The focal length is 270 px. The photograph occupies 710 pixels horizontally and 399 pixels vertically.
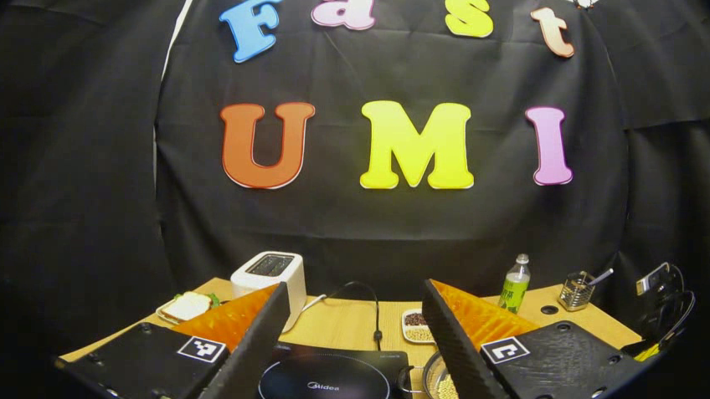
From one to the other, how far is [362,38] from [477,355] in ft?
2.992

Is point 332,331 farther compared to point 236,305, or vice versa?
point 332,331

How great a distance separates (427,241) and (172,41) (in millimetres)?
1268

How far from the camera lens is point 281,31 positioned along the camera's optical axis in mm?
716

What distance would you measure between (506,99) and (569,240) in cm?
57.6

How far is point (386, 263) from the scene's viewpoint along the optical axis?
2.542 feet

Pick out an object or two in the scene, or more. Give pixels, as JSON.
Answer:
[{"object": "pot", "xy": [445, 393]}, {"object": "cooktop", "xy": [323, 391]}]

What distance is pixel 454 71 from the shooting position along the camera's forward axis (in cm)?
72.0

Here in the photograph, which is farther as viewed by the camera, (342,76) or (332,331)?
(342,76)

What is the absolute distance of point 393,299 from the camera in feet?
2.594

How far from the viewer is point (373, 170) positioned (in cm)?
76.0

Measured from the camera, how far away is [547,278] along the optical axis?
0.694 m

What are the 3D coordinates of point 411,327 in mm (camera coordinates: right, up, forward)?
(122, -333, 535)

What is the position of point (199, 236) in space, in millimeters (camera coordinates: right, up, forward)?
(-504, -150, 764)

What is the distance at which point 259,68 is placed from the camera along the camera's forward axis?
0.737 metres

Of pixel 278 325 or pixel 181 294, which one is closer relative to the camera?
pixel 278 325

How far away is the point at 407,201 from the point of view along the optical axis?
2.478 feet

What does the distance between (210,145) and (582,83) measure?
52.12 inches
